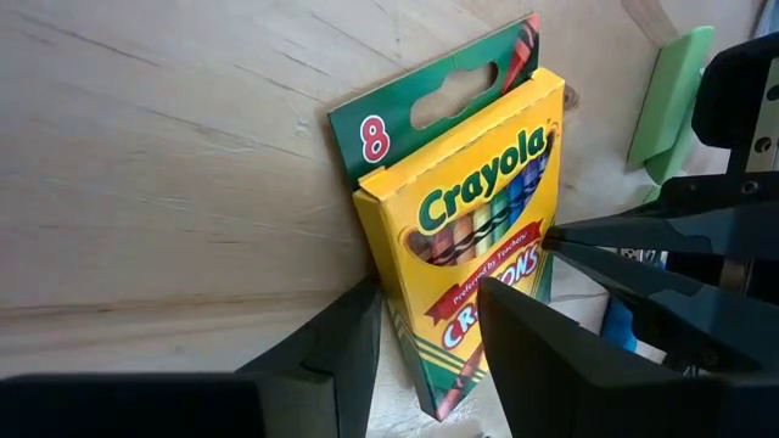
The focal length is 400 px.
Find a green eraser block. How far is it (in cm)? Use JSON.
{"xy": [674, 80], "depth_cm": 16.1}
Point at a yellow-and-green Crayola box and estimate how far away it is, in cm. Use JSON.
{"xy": [455, 207], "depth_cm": 10.0}
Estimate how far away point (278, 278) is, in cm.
8.7
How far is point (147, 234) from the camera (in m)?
0.067
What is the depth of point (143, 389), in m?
0.036
